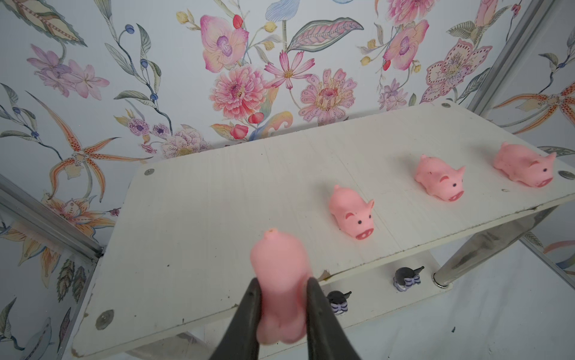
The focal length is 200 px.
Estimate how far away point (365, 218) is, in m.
0.175
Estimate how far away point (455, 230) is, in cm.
18.6
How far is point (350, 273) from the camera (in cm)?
17.3
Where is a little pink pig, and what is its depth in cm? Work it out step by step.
Location: (440, 179)
Edge pixels: (435, 195), (445, 163)
Size in pixels = sqrt((445 - 435)^2 + (195 - 163)^2) = 34 px
Actual size: about 3.2 cm
Distance from the camera = focal length * actual size / size in pixels = 200 * 3.2 / 34 = 18.8 cm
